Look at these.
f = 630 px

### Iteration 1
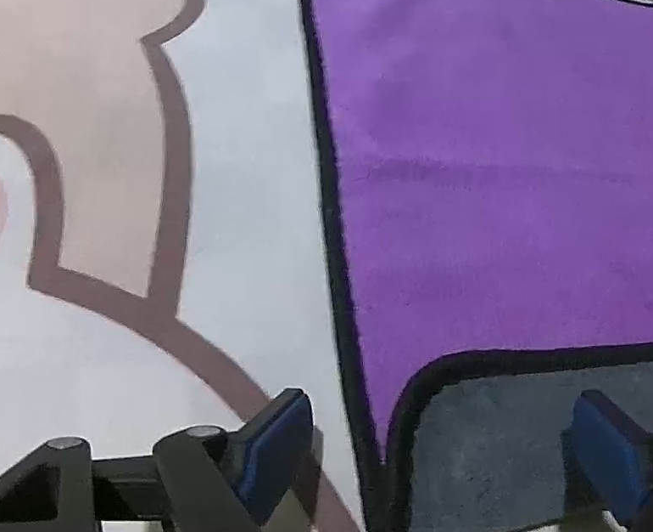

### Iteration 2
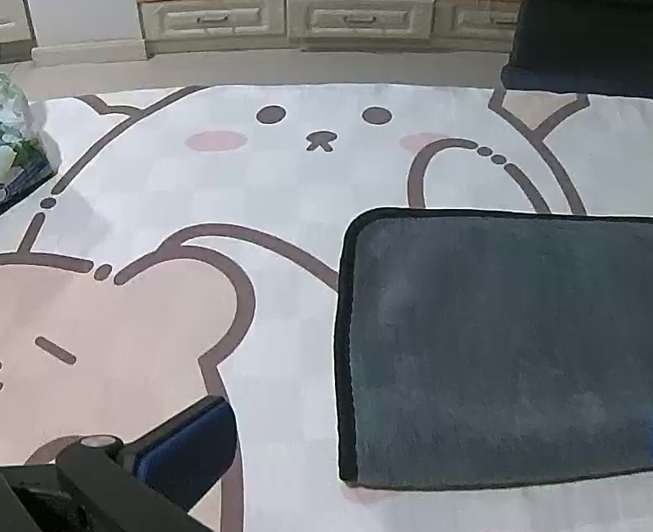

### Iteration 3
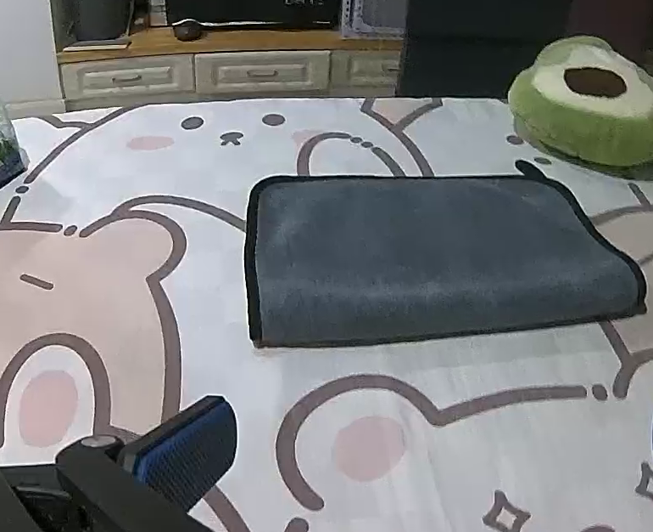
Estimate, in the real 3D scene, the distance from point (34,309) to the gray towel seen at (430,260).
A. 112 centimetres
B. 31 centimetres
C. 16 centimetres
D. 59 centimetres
B.
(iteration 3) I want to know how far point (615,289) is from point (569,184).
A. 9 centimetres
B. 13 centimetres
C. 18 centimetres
C.
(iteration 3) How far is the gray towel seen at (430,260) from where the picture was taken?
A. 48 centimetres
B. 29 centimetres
A.
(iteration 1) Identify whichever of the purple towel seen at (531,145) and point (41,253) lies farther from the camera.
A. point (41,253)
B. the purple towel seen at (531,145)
B.
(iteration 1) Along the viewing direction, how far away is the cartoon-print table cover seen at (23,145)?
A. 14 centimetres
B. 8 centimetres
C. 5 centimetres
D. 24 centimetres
D.
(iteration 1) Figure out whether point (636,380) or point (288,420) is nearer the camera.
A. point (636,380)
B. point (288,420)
B.
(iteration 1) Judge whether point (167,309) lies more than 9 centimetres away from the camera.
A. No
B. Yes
B.
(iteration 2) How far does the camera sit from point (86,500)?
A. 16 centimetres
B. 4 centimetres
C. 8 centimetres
C.
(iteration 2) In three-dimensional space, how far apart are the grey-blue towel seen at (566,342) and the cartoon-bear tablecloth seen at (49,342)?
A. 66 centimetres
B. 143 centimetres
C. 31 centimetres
C.
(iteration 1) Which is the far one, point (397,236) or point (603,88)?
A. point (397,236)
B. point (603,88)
B.
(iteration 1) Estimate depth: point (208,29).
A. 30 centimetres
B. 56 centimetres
A.
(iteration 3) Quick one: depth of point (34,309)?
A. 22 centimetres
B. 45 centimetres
B.
